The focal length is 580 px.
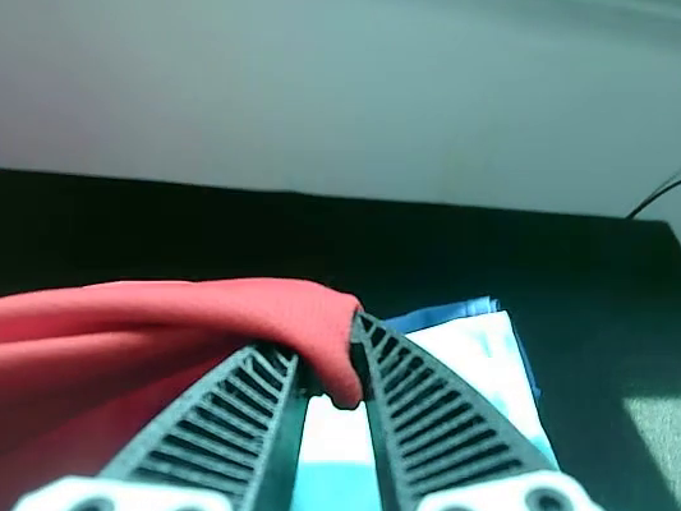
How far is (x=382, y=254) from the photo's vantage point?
510 millimetres

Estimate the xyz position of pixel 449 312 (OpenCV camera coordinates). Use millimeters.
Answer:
(74, 39, 399)

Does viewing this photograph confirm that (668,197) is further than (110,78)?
Yes

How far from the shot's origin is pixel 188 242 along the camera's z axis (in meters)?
0.480

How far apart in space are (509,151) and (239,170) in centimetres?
22.8

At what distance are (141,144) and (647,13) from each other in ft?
1.231

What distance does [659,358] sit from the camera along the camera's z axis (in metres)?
0.501

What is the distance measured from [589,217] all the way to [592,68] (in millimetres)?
219

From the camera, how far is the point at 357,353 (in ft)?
0.410

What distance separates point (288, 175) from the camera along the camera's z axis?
0.502 m

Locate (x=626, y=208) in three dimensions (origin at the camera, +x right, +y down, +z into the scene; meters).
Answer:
(0.277, -0.045, 0.555)

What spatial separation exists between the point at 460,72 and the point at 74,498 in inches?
15.03

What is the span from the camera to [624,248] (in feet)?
1.867

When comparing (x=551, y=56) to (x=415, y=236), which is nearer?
(x=551, y=56)

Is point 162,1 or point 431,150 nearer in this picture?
point 162,1

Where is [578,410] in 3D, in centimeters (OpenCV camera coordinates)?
(18.6, 12.1, 45.8)

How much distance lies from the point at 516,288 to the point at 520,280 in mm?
10

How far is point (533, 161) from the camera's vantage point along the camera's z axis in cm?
49.2

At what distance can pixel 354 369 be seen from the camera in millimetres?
124

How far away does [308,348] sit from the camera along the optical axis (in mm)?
122
